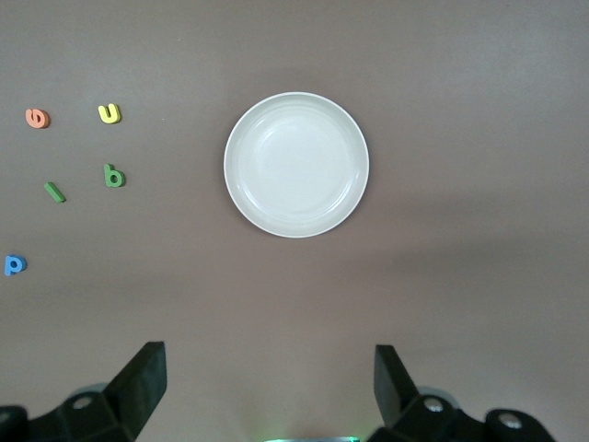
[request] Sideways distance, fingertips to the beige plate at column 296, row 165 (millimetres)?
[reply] right 14 mm
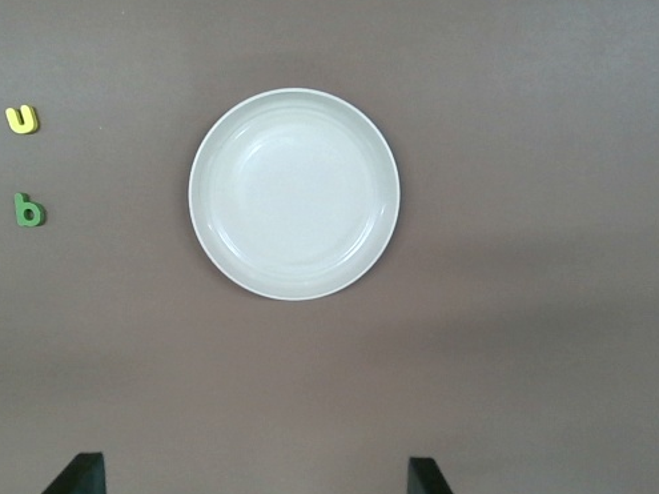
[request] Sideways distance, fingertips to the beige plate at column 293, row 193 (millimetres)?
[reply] right 13 mm
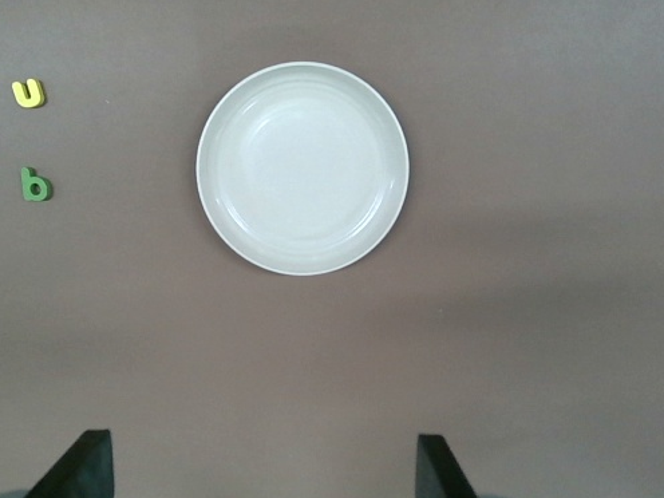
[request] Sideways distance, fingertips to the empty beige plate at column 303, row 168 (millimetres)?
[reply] right 14 mm
